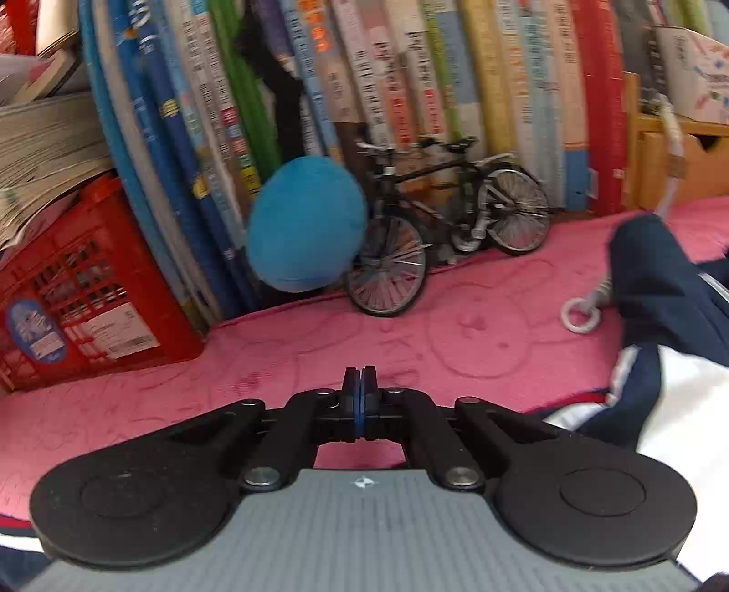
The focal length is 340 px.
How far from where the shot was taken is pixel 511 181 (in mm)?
267

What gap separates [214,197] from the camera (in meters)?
0.228

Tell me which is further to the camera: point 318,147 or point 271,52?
point 318,147

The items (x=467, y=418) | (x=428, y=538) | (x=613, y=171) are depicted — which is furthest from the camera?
(x=613, y=171)

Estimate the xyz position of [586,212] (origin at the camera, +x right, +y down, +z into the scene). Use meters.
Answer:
(0.208, -0.077, 0.264)

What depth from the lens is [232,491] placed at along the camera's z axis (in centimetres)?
5.6

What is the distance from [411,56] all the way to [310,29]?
0.252 ft

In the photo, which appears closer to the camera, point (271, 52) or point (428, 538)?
point (428, 538)

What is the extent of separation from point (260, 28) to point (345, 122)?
9.8 centimetres

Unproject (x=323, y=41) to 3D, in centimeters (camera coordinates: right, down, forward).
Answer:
(-2.9, -17.9, 19.0)

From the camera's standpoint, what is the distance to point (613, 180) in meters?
0.237

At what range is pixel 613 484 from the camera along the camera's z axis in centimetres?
4.6

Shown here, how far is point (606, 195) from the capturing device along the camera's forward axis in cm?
24.8

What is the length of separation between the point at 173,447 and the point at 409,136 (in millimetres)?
253

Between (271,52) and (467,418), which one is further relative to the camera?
(271,52)

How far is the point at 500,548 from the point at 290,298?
0.839ft

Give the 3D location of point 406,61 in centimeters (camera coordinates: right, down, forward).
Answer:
(3.1, -17.3, 20.8)

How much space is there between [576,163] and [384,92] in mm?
176

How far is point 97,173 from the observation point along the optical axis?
0.175m

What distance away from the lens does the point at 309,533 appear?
0.045 metres

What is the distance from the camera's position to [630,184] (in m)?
0.234

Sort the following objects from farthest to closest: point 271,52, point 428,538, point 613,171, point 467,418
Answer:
point 613,171, point 271,52, point 467,418, point 428,538

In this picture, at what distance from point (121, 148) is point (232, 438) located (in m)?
0.231
